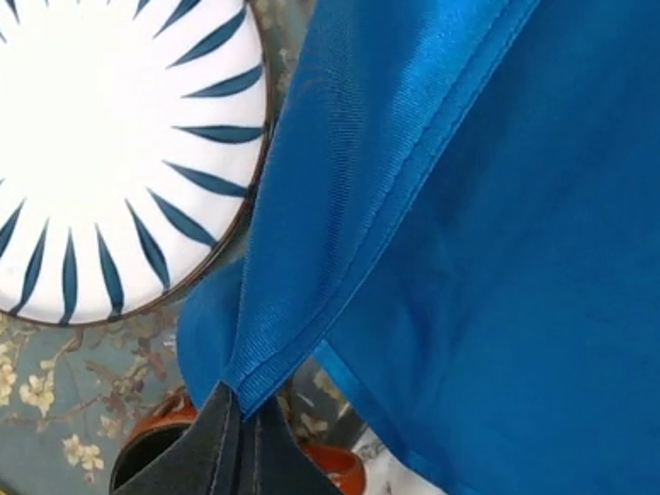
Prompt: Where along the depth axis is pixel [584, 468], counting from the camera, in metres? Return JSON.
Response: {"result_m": 0.289}

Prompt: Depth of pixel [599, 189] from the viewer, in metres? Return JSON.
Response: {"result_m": 0.286}

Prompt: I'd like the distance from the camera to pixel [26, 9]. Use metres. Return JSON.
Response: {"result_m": 0.323}

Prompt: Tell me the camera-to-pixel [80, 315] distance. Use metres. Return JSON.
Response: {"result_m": 0.311}

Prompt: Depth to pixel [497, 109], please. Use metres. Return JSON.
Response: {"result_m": 0.284}

